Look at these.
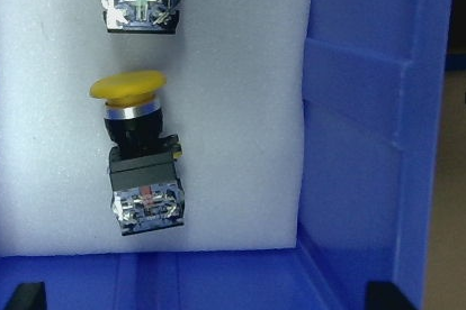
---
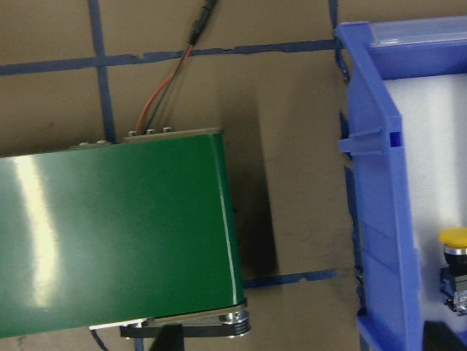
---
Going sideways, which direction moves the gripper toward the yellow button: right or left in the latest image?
Right.
